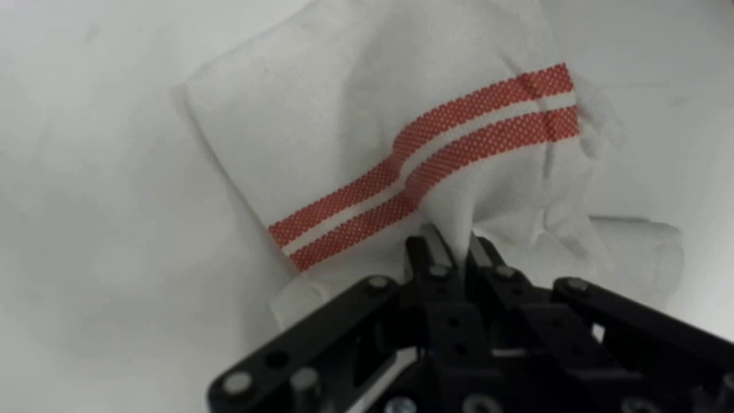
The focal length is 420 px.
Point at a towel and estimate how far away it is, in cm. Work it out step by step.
Position in the image: (396, 116)
Edge pixels: (227, 174), (613, 115)
Size in pixels = √((613 − 227)² + (174 − 115)²) = 390 px
True size ≈ 17.2 cm
Distance from the camera = focal length × true size ÷ size in pixels = 420 × 17.2 ÷ 390 = 18.5 cm
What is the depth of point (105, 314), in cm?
18.2
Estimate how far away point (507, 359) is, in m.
0.10
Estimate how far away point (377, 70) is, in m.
0.17
